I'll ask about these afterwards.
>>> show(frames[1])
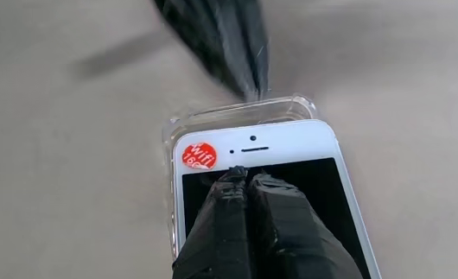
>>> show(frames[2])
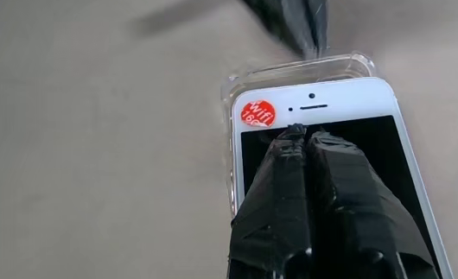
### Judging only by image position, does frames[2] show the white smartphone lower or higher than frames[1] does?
higher

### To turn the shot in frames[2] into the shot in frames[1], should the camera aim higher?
yes

